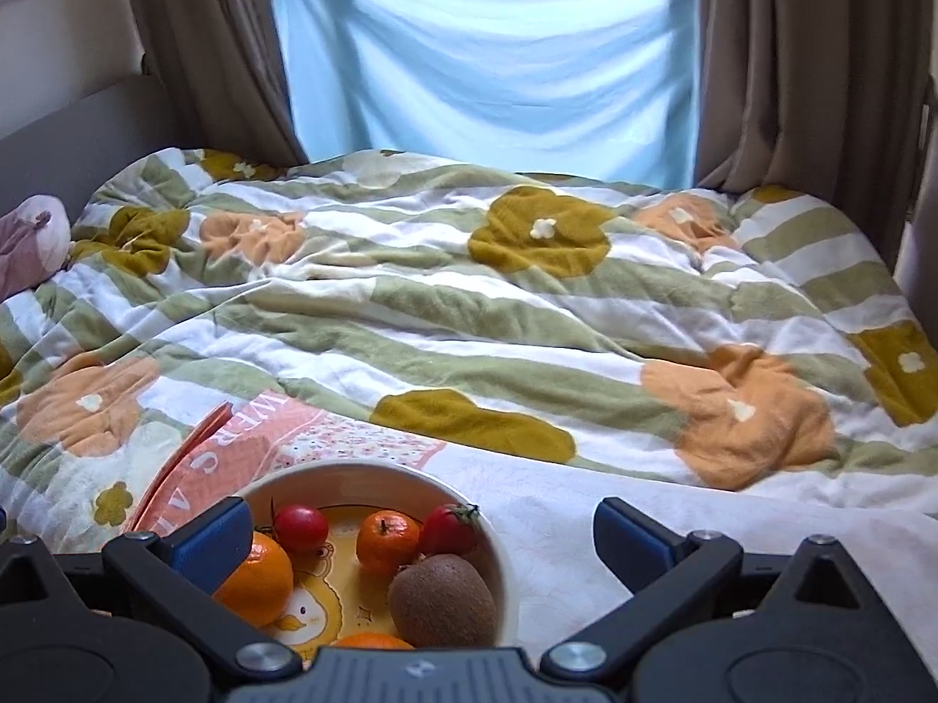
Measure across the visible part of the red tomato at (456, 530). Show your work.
Real span ~ 3.1 cm
Endpoints: (421, 530), (477, 530)
Span in the image = 477 - 421 = 56 px
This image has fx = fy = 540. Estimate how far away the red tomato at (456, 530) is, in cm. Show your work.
Depth = focal length * real span / span in the image = 540 * 3.1 / 56 = 29.9 cm
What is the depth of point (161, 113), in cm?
132.0
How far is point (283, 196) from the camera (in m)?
1.201
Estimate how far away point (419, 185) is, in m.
1.102
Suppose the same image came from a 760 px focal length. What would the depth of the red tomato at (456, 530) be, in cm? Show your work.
Depth = focal length * real span / span in the image = 760 * 3.1 / 56 = 42.1 cm
